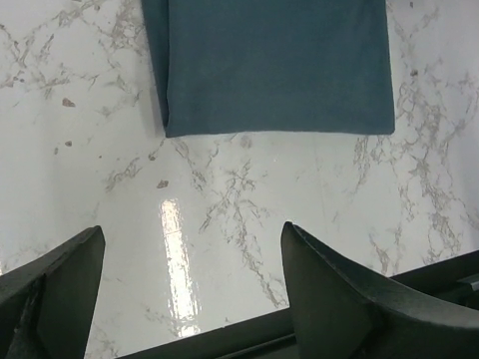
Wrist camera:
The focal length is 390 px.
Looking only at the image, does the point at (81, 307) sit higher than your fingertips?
no
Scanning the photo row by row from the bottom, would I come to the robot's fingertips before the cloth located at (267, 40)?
yes
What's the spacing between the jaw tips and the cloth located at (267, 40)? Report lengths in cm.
~28.8 centimeters
